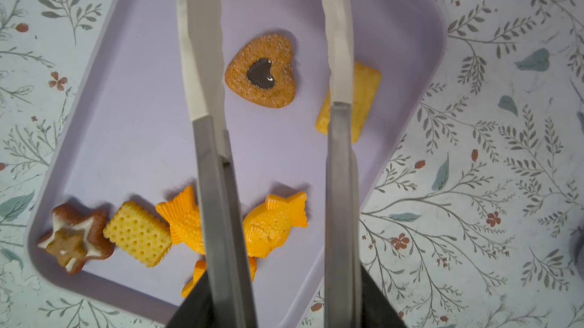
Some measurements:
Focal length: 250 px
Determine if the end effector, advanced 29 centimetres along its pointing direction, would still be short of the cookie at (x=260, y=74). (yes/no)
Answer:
No.
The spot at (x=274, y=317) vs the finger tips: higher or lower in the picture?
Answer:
Lower.
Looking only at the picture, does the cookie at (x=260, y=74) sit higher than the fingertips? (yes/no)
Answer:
Yes.
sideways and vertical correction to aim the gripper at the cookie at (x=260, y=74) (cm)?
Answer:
2.1 to the left, then 4.0 up
